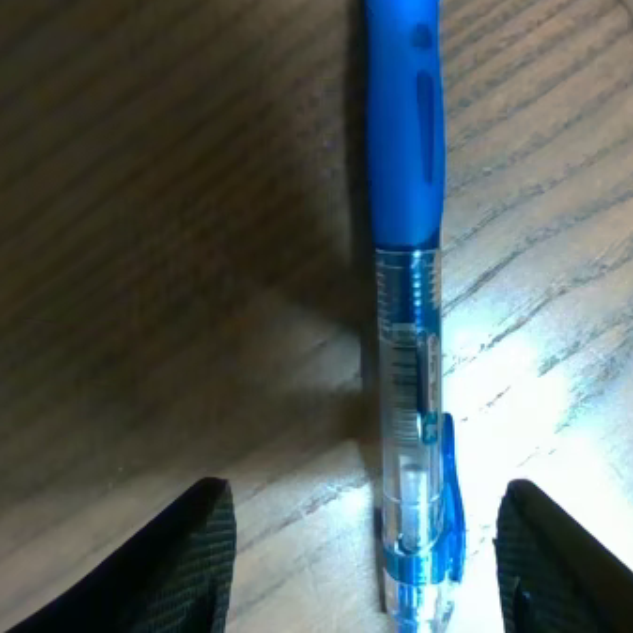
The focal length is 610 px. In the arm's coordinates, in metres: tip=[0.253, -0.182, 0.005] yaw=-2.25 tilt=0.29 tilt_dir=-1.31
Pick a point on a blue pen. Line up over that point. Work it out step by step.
Blue pen: pixel (421, 494)
Going straight down, the gripper lands at: (339, 460)
Offset right in the picture ≈ 0.013 m
Offset up in the picture ≈ -0.002 m
Picture right, in the arm's axes = (cos(yaw), sin(yaw)) = (cos(-2.25), sin(-2.25)) = (-0.628, -0.778)
Picture up, in the arm's axes = (-sin(yaw), cos(yaw)) = (0.778, -0.628)
Move = offset right · picture right + offset up · picture up = 0.013 · (-0.628, -0.778) + (-0.002) · (0.778, -0.628) = (-0.010, -0.009) m
Goal = tip + move = (0.253, -0.182) + (-0.010, -0.009) = (0.243, -0.191) m
Distance to move = √((-0.010)² + (-0.009)²) = 0.013 m
Already lined up (within 0.02 m)? 0.013 < 0.02, so yes
